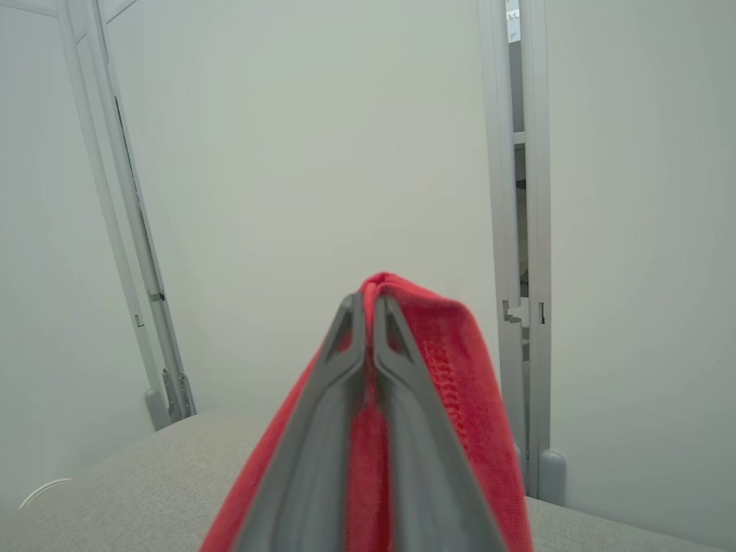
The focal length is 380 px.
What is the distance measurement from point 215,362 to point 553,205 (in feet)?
2.992

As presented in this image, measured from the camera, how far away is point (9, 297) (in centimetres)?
77.1

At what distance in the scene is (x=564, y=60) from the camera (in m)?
0.505

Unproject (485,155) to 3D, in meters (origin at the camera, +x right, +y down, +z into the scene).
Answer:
(0.180, -0.185, 0.582)

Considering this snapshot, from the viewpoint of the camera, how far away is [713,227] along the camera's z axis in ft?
1.513

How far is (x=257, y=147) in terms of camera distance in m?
0.791

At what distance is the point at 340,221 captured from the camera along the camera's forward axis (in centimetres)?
73.5

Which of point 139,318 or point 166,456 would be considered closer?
point 166,456

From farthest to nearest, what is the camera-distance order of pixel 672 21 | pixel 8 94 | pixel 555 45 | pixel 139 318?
1. pixel 139 318
2. pixel 8 94
3. pixel 555 45
4. pixel 672 21

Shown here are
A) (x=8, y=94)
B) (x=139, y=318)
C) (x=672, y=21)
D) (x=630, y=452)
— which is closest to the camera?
(x=672, y=21)

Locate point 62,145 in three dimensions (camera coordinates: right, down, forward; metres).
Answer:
(-0.724, -0.310, 0.853)

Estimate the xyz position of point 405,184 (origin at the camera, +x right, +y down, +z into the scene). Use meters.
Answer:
(0.066, -0.158, 0.653)

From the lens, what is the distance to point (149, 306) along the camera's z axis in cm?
104.6

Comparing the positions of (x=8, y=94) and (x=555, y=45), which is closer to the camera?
(x=555, y=45)

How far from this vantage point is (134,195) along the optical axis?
1007 millimetres

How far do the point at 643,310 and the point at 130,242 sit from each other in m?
1.133

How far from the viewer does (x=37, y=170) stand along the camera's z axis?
31.99 inches

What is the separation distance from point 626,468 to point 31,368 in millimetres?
1173

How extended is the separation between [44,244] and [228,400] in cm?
59.5

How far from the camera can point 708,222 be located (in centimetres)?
46.3

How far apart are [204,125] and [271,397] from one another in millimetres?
672

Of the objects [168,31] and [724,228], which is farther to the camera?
[168,31]

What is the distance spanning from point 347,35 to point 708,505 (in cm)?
91.0
